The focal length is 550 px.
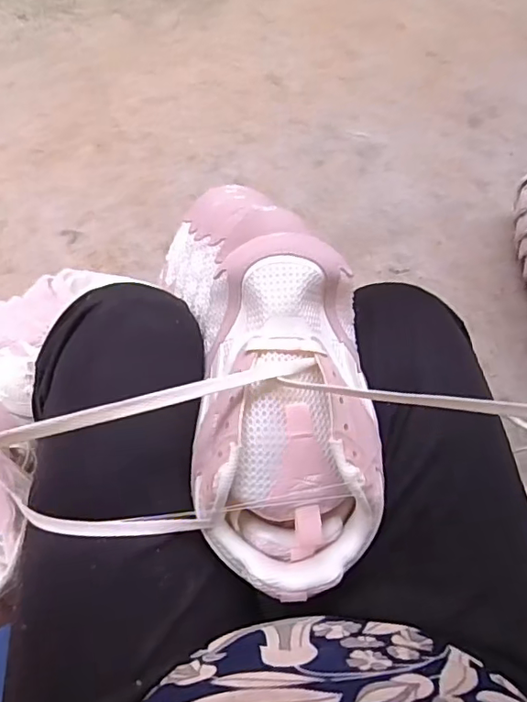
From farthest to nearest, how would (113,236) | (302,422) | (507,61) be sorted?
1. (507,61)
2. (113,236)
3. (302,422)

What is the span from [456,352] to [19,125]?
90.3cm

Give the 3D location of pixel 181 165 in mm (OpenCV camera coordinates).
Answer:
(-143, -326, 963)

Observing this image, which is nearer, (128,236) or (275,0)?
(128,236)

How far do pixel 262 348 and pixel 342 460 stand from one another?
0.268 ft

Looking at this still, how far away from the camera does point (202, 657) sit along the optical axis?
11.89 inches

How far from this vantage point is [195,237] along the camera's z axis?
1.469 ft

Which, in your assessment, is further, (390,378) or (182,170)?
(182,170)

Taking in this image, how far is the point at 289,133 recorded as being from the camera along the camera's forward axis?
3.230ft

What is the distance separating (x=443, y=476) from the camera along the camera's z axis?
0.351 metres

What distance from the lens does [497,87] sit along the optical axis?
1014 millimetres

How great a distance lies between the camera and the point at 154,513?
330mm

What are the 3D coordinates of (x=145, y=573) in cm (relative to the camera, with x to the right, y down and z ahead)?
(-6.8, 12.7, 31.3)

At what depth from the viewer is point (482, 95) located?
3.353ft

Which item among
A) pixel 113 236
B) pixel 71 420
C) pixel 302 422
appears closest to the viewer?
pixel 71 420

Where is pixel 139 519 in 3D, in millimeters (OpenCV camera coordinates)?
(-74, 100, 327)

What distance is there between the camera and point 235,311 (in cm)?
36.5

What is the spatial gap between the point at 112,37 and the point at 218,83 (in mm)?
235

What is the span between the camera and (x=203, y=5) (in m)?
1.136

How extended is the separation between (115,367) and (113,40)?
96.9 centimetres

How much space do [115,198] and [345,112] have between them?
1.499 ft

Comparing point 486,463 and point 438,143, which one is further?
point 438,143

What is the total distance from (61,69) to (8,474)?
930mm
